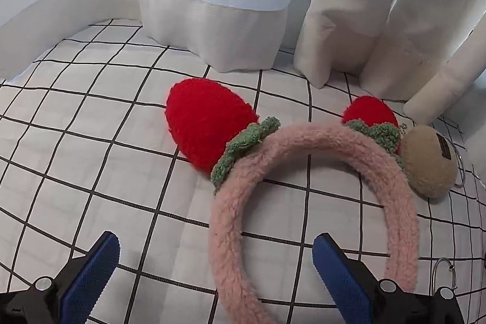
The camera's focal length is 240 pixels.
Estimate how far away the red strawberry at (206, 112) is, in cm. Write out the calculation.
Actual size ≈ 4.9 cm
Endpoints: (177, 145), (228, 89)
Apparent size = √((228 - 177)² + (145 - 89)²) = 76 px
Depth = focal length × actual size / apparent size = 240 × 4.9 / 76 = 15.5 cm
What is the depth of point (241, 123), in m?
0.142
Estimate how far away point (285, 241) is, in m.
0.145
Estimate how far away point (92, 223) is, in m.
0.138
